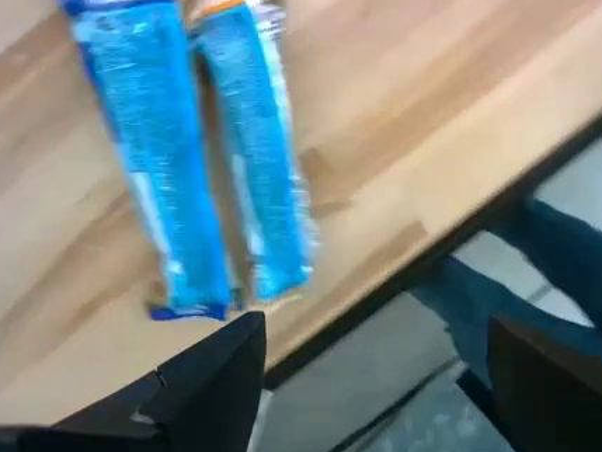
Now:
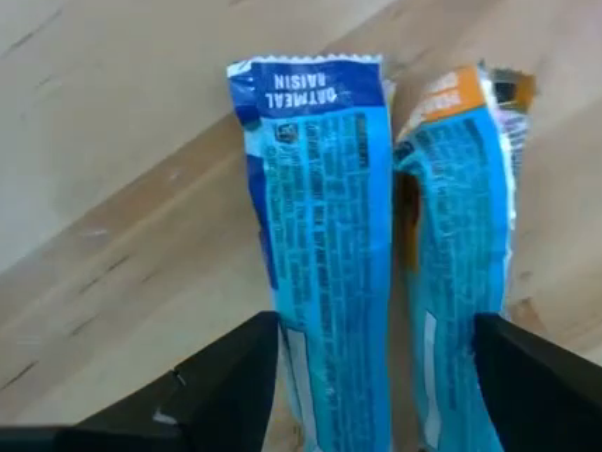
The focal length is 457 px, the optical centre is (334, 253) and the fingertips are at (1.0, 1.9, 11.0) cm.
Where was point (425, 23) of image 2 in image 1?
out of view
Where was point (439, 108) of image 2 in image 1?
[214, 4]
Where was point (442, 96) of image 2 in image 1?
out of view
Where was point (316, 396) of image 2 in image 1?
[161, 215]
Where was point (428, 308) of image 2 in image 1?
[232, 149]
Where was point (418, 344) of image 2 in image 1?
[232, 177]
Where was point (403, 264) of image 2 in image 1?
[211, 121]
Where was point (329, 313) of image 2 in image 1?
[159, 155]
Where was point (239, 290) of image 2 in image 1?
[91, 148]
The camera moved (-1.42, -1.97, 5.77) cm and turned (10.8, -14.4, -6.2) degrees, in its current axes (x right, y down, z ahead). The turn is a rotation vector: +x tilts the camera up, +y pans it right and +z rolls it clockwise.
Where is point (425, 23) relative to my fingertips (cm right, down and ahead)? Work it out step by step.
Match in image 1: out of view, so can't triangulate
Depth by eye ≈ 9.7 cm
Right of the camera = (x − centre x) × depth ÷ focal length = (425 − 334) × 9.7 ÷ 457 = 1.9 cm
Down from the camera = (y − centre y) × depth ÷ focal length = (23 − 253) × 9.7 ÷ 457 = -4.9 cm
From the fingertips = (right, down, depth) − fingertips = (1.9, -4.9, 9.7) − (1.0, 1.9, 11.0) = (0.9, -6.8, -1.3) cm
If I closed now, would that point be between the fingertips? no
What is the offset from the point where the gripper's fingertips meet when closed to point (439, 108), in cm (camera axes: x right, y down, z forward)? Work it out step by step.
Match in image 1: (214, 4)
Lens distortion: small
Corrected for the turn = (214, 4) rotated by (-10.8, 14.4, 6.2) degrees = (356, 107)
Disparity in x = 356 − 439 = -83 px
Pixels from centre = 356 − 334 = 22 px
Depth = (focal length × move right − pixels from centre × move ahead) ÷ disparity = (457 × (-1.42) − 22 × 5.77) ÷ (-83) = (-648.94 − 126.94) ÷ (-83) = -775.88 ÷ (-83) = 9.3 cm
Right of the camera = (x − centre x) × depth ÷ focal length = (439 − 334) × 9.3 ÷ 457 = 2.1 cm
Down from the camera = (y − centre y) × depth ÷ focal length = (108 − 253) × 9.3 ÷ 457 = -3.0 cm
From the fingertips = (right, down, depth) − fingertips = (2.1, -3.0, 9.3) − (1.0, 1.9, 11.0) = (1.1, -4.9, -1.7) cm
If I closed now, would that point be between the fingertips? no
